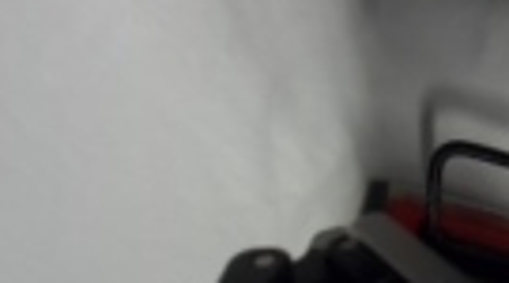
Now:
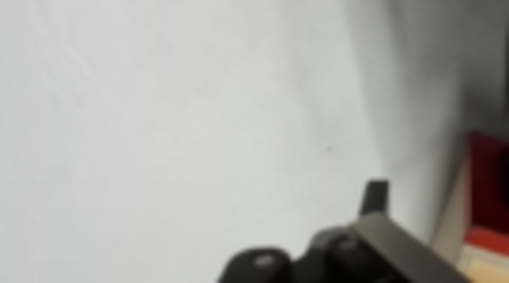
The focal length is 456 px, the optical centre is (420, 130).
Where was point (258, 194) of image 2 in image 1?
[216, 48]
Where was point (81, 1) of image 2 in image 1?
out of view
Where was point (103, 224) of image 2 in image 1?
[42, 103]
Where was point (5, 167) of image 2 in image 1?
out of view
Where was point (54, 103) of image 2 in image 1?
out of view
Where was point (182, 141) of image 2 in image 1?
out of view
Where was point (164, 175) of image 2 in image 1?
[108, 34]
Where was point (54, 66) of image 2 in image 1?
out of view
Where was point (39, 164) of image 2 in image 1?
out of view
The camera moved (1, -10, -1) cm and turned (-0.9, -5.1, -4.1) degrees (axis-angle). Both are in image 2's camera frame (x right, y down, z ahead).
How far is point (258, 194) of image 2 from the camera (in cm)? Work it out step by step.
In image 1: (216, 48)
Lens distortion: small
Corrected for the turn = (216, 48) rotated by (0.9, 5.1, 4.1) degrees = (269, 31)
Shift in y = 31 - 194 = -163 px
Pixels from centre = 31 - 130 = -99 px
Depth = (focal length * move down - pixels from centre * move ahead) / shift = (456 * (-10) - (-99) * (-1)) / (-163) = (-4560 - 99) / (-163) = -4659 / (-163) = 28.6 cm
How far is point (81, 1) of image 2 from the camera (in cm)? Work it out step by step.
In image 1: out of view, so can't triangulate
Depth ≈ 24.6 cm
